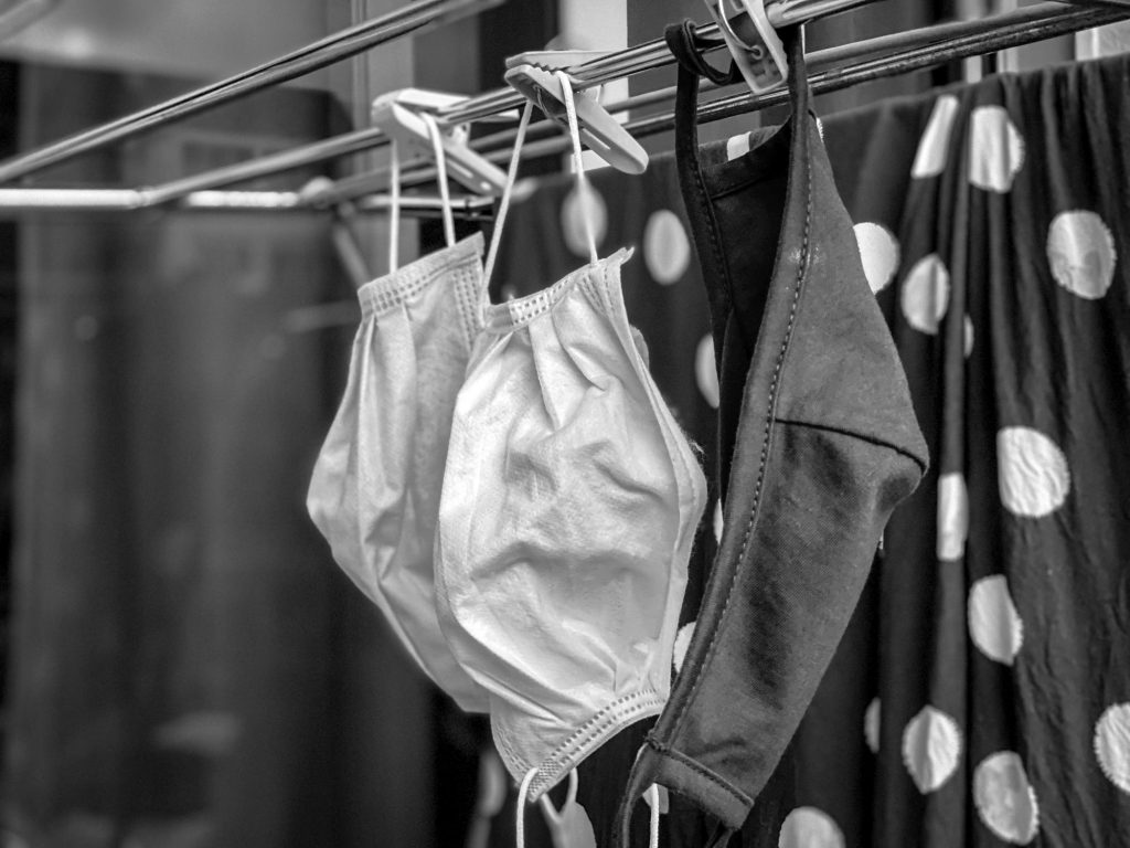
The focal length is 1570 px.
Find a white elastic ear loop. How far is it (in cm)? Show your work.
Location: (576, 158)
Edge pixels: (561, 71), (595, 263)
Apparent size = sqrt((595 - 561)^2 + (263 - 71)^2) = 195 px
Real size ≈ 6.9 cm
Distance = focal length * real size / apparent size = 1570 * 6.9 / 195 = 55.6 cm
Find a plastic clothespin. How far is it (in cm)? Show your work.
Location: (586, 105)
Edge pixels: (520, 53), (646, 170)
Apparent size = sqrt((646 - 520)^2 + (170 - 53)^2) = 172 px
Real size ≈ 6.3 cm
Distance = focal length * real size / apparent size = 1570 * 6.3 / 172 = 57.5 cm
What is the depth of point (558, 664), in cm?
54.6
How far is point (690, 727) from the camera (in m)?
0.460
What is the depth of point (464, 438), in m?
0.567
